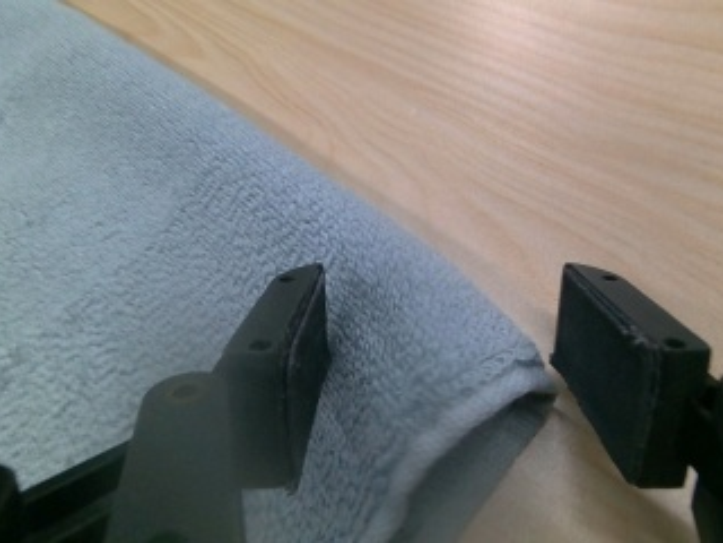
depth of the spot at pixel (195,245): 15 centimeters
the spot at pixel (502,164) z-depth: 15 centimeters
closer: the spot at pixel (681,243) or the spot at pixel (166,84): the spot at pixel (681,243)
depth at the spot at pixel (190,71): 21 centimeters
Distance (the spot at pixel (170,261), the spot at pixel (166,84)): 8 centimeters
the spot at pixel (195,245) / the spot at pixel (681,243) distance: 13 centimeters
